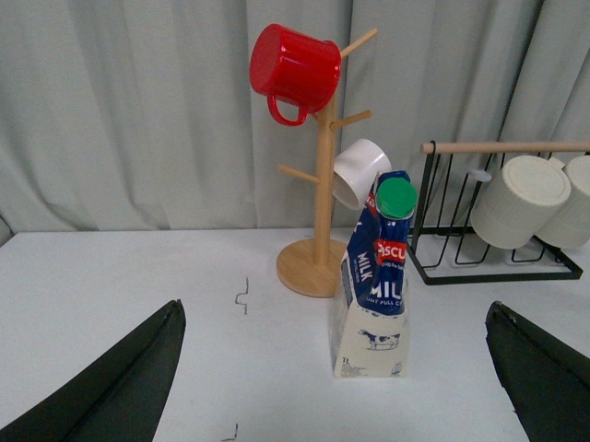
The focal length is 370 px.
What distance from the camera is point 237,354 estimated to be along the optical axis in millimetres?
402

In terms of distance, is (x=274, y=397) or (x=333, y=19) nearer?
(x=274, y=397)

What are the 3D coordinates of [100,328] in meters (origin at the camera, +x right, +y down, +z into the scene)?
(-0.232, 0.121, 0.435)

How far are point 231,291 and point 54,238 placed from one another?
0.343 m

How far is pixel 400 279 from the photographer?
292 millimetres

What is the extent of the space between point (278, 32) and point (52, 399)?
338 millimetres

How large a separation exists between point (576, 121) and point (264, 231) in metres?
0.487

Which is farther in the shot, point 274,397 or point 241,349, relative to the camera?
point 241,349

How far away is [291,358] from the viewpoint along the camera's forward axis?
39.7 cm

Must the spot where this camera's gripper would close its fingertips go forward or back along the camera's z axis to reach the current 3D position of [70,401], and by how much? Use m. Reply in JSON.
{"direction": "back", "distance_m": 0.038}

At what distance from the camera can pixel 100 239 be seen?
0.603 meters

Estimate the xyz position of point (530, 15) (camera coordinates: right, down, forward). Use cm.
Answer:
(28.9, -26.1, 44.9)

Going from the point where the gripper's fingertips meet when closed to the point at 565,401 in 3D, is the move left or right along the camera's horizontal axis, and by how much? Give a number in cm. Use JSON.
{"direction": "right", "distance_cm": 4.6}

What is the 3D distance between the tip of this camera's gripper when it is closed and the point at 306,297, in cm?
38.6

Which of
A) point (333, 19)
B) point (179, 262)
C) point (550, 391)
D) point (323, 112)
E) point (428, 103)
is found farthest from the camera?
point (179, 262)

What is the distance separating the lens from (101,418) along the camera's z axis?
0.065m

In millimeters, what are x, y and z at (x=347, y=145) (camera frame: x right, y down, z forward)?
(72, -113, 514)

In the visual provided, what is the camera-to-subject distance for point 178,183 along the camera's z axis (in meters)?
0.547

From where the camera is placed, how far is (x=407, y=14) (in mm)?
428

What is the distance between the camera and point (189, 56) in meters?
0.445

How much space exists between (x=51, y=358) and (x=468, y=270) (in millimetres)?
537

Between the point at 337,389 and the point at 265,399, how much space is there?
0.072m

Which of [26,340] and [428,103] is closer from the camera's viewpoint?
[26,340]

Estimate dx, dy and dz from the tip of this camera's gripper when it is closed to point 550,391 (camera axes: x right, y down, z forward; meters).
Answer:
(0.045, 0.014, -0.024)

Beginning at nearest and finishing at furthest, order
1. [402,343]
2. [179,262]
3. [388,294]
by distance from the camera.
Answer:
[388,294] < [402,343] < [179,262]

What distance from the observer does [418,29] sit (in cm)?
43.8

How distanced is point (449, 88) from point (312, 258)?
0.299 metres
